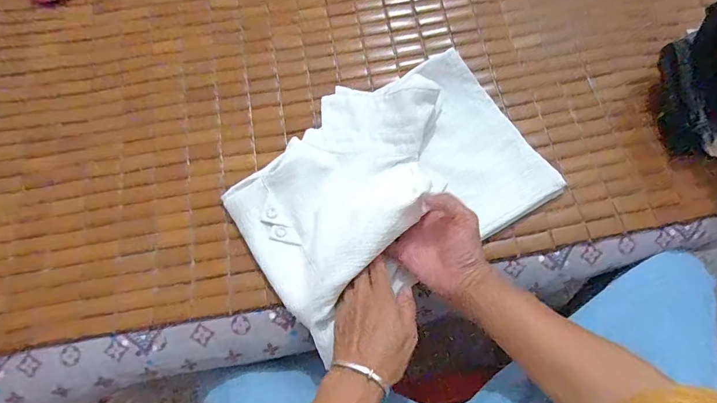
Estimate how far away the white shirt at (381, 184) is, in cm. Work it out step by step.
Endpoints: (268, 282), (501, 110)
Real size ~ 32.9 cm
Size in the image = sqrt((501 - 268)**2 + (282 - 110)**2) = 290 px
Focal length ~ 430 px
Depth = focal length * real size / size in the image = 430 * 32.9 / 290 = 48.8 cm
